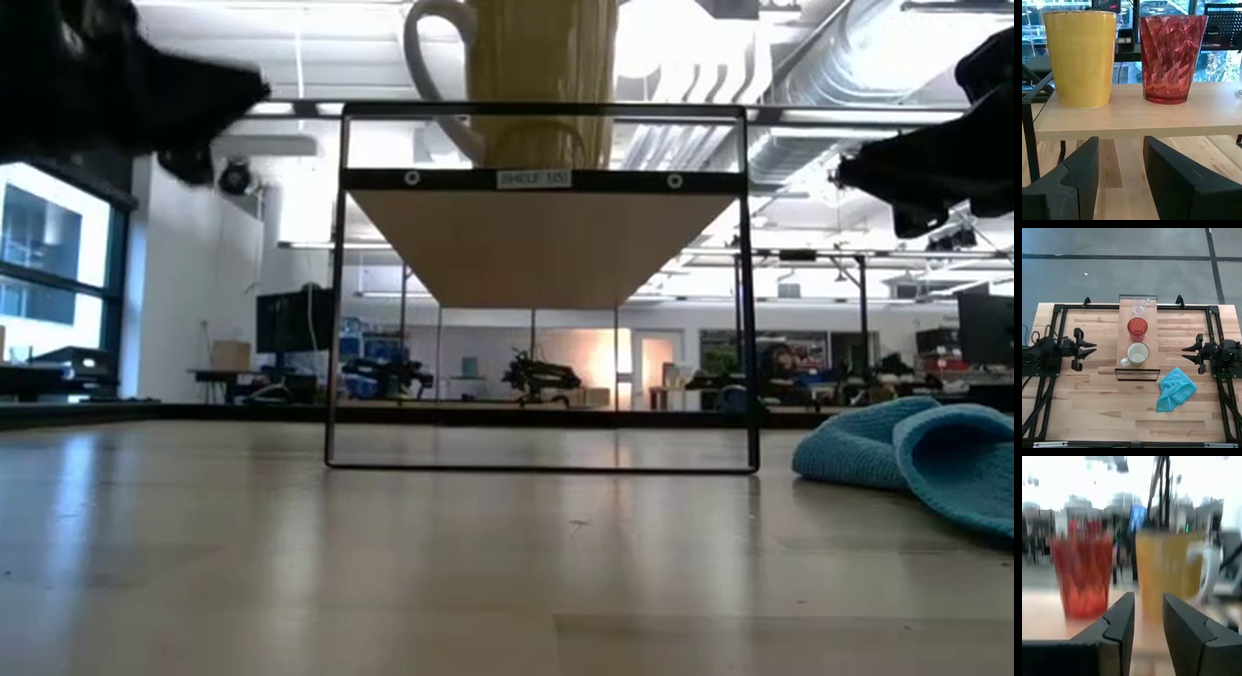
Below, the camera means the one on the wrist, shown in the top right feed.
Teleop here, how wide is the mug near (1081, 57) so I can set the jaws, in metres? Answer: 0.081
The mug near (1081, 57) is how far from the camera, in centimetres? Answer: 24.6
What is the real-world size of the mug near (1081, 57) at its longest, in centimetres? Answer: 11.8
